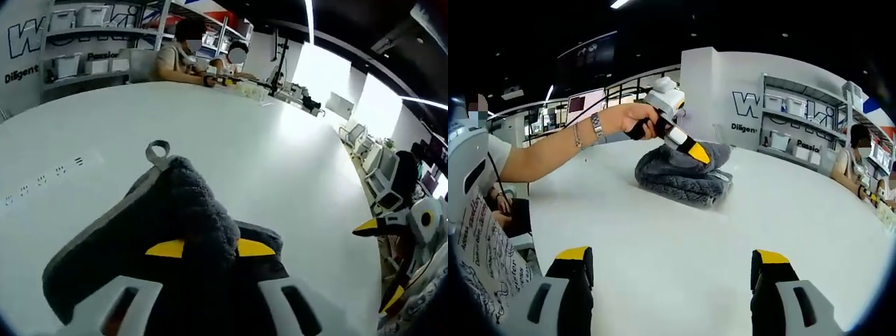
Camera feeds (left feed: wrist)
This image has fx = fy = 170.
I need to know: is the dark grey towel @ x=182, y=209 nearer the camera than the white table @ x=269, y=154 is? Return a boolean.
true
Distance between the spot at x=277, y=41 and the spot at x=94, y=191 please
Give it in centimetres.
178.0 centimetres
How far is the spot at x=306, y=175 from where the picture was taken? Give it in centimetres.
38.4 centimetres
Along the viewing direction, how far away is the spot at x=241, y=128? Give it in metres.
0.520 metres
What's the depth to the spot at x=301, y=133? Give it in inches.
27.3 inches
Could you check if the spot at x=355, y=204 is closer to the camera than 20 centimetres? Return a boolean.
false
